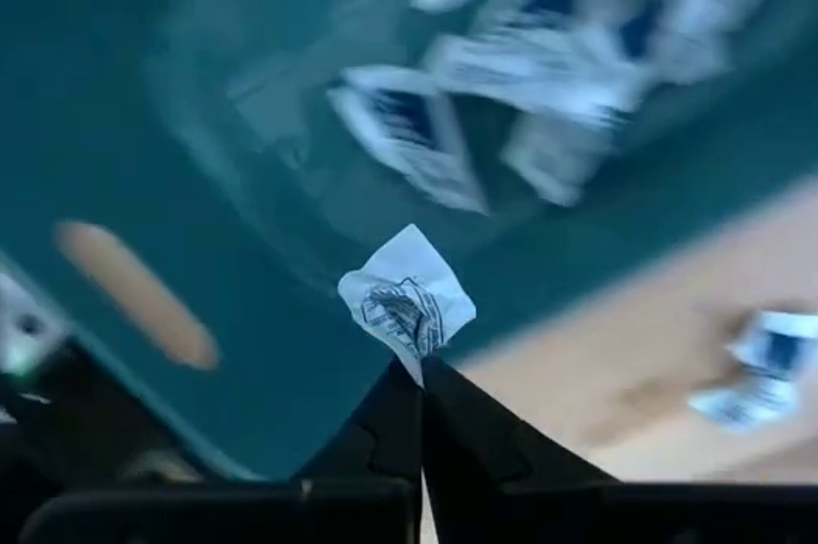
> Whats the length of the white packet at x=392, y=108
Answer in millimetres.
around 62 mm
> What is the Euclidean distance between the teal bin at x=126, y=115 and the white packet at x=392, y=108? Answer in millimetres.
around 79 mm
> is the white packet at x=392, y=108 over 11 mm wide
yes
